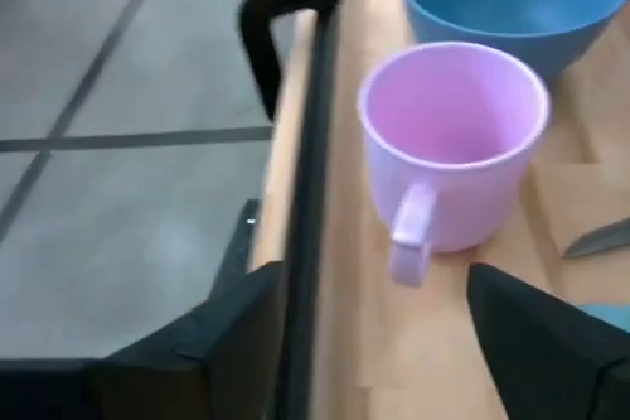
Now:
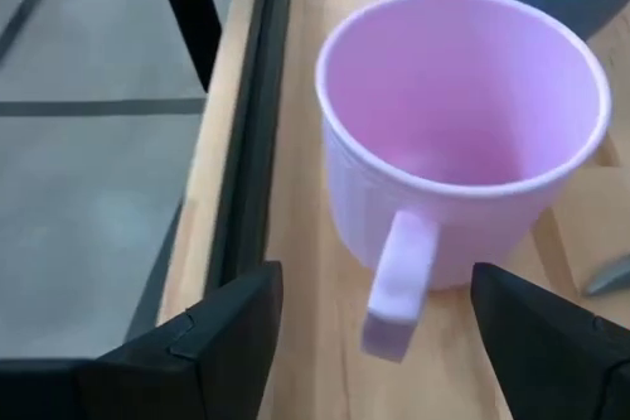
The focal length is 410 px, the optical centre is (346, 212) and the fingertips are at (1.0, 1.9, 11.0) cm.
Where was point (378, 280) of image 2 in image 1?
[399, 221]
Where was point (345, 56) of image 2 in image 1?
[380, 89]
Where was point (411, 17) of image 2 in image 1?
[422, 62]
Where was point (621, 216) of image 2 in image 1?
[598, 200]
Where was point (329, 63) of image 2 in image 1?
[369, 95]
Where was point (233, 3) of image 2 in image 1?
[295, 51]
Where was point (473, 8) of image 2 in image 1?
[463, 55]
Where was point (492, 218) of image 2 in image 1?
[472, 185]
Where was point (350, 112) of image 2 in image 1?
[386, 124]
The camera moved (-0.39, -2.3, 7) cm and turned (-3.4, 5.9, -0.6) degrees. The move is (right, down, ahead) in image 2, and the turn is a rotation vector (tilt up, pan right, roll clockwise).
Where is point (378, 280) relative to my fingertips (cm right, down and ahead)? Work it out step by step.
Match in image 1: (399, 221)
Lens distortion: small
With the camera's turn undone = (399, 221) rotated by (3.4, -5.9, 0.6) degrees = (357, 197)
Shift in y = 197 − 280 = -83 px
Pixels from centre = 197 − 212 = -15 px
Depth = (focal length × move down − pixels from centre × move ahead) / shift = (410 × (-2.3) − (-15) × 7) / (-83) = (-943 − (-105)) / (-83) = -838 / (-83) = 10.1 cm
Right of the camera = (x − centre x) × depth / focal length = (378 − 346) × 10.1 / 410 = 0.8 cm
Down from the camera = (y − centre y) × depth / focal length = (280 − 212) × 10.1 / 410 = 1.7 cm
Offset = (right, down, depth) − fingertips = (0.8, 1.7, 10.1) − (1.0, 1.9, 11.0) = (-0.2, -0.2, -0.9) cm
Between the fingers? yes
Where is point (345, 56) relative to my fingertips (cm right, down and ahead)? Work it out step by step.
Match in image 1: (380, 89)
Lens distortion: small
With the camera's turn undone = (380, 89) rotated by (3.4, -5.9, 0.6) degrees = (339, 63)
Shift in y = 63 − 56 = 7 px, too small to triangulate
Depth by eye ≈ 13.2 cm
Right of the camera = (x − centre x) × depth / focal length = (345 − 346) × 13.2 / 410 = 0.0 cm
Down from the camera = (y − centre y) × depth / focal length = (56 − 212) × 13.2 / 410 = -5.0 cm
Offset = (right, down, depth) − fingertips = (0.0, -5.0, 13.2) − (1.0, 1.9, 11.0) = (-1.0, -6.9, 2.2) cm
Between the fingers? no
